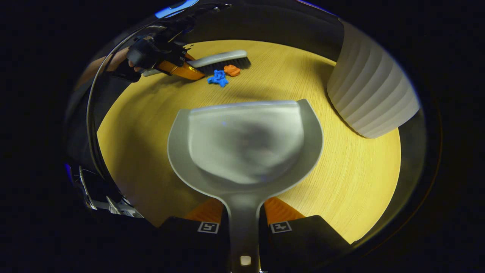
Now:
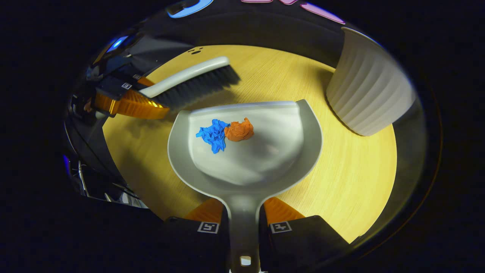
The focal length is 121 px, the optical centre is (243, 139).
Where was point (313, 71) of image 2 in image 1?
[311, 64]
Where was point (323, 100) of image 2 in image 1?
[323, 96]
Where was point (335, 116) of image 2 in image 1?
[338, 116]
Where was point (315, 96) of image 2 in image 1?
[314, 92]
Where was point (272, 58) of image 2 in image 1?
[265, 51]
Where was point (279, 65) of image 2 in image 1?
[272, 58]
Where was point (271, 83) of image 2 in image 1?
[264, 79]
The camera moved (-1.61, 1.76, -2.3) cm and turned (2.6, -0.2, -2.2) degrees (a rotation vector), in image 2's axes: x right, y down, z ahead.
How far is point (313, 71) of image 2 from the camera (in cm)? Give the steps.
Same point in image 1: (311, 64)
Lens distortion: too large to triangulate
Depth ≈ 27.0 cm
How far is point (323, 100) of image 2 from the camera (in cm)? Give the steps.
Same point in image 1: (323, 96)
Lens distortion: too large to triangulate
Depth ≈ 21.7 cm
